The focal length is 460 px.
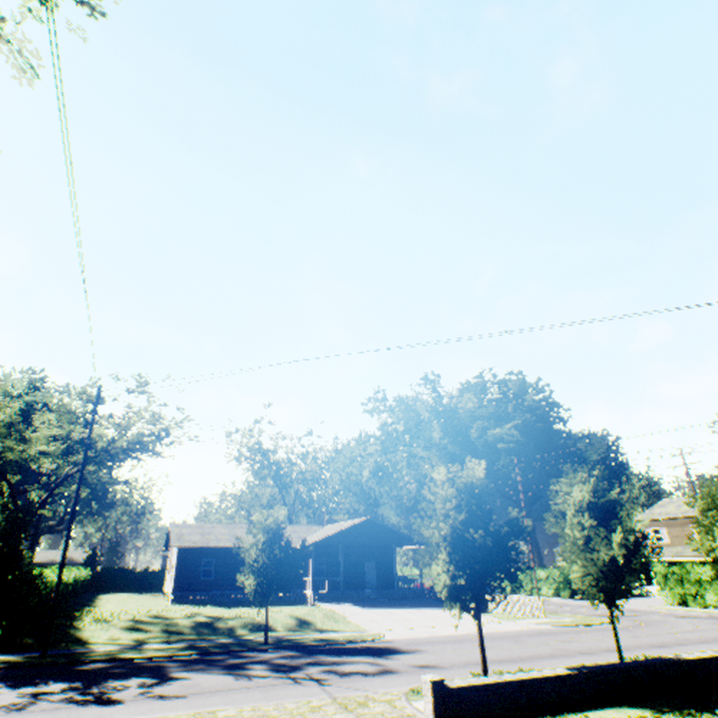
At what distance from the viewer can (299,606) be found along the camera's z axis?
1280 inches

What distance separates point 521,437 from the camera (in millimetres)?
78139

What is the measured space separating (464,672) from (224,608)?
73.4ft

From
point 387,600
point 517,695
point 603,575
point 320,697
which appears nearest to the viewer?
point 517,695

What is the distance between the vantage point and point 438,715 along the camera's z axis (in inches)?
440

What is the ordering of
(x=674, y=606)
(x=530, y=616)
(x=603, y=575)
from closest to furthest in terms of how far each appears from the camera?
(x=603, y=575), (x=530, y=616), (x=674, y=606)

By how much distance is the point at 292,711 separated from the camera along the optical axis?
39.1 ft

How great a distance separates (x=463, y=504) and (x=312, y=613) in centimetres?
1887

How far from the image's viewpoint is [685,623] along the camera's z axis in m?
29.3

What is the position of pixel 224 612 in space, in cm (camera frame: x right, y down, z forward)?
(-890, 1670, 2973)

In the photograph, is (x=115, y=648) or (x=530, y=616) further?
(x=530, y=616)

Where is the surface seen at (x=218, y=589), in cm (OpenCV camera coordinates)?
(-1170, 1915, 3746)

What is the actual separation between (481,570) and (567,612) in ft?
90.2

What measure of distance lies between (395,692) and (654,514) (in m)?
53.4

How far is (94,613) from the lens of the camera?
28.4m

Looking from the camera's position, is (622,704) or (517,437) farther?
(517,437)

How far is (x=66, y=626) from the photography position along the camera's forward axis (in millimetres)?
24468

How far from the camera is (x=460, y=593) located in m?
15.4

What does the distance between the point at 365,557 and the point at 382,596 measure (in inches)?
267

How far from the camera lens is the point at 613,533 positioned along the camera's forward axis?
59.6ft

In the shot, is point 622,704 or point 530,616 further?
point 530,616

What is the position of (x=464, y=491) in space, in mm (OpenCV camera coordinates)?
(3664, 4705, 16397)

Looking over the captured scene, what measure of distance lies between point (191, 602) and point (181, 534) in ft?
19.0
